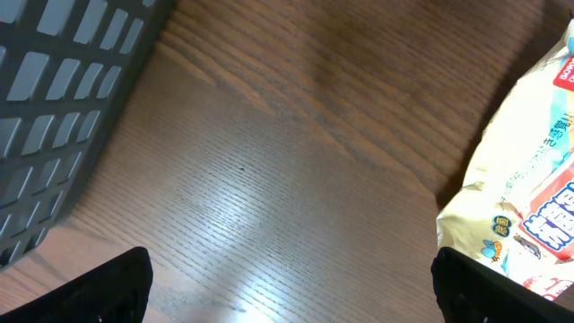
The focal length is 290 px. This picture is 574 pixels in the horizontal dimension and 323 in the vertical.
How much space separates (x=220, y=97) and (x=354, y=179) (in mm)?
138

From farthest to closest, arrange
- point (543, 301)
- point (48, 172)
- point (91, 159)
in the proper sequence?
point (91, 159) → point (48, 172) → point (543, 301)

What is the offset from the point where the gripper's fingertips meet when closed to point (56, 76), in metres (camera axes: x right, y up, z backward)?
(-0.122, 0.079, -0.057)

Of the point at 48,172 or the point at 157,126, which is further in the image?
the point at 157,126

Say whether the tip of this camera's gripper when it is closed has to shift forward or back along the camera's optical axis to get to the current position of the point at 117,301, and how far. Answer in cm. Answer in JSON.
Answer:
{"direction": "back", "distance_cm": 1.7}

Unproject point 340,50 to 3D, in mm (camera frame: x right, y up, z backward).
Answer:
(42, 92, -240)

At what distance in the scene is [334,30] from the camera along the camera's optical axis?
0.781 ft

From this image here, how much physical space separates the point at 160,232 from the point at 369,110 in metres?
0.22

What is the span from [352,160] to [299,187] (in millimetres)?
52

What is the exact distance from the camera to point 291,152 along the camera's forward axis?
0.26m

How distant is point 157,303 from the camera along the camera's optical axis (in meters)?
0.29

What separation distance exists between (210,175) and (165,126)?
0.06m

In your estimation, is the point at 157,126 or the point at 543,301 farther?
the point at 157,126

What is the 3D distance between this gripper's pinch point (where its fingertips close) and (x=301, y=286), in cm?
20.1

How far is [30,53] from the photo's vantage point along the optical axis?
5.06 inches

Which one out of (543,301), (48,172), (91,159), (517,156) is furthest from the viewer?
(91,159)

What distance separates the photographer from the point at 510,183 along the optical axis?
0.732ft

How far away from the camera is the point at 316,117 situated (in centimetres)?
25.0

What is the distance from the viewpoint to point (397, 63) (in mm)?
239

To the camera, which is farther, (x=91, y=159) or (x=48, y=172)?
(x=91, y=159)

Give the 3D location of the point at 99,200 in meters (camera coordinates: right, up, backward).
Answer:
(-0.182, -0.036, -0.276)

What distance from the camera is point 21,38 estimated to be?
121mm

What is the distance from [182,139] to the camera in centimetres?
26.1

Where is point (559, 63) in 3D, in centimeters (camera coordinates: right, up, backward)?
(19.0, 7.0, -20.3)

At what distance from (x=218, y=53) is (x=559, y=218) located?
0.953 feet

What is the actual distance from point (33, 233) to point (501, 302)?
29.4 cm

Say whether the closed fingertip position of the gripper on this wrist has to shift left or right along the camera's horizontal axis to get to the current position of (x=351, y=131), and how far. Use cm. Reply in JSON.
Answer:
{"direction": "right", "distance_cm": 5.4}
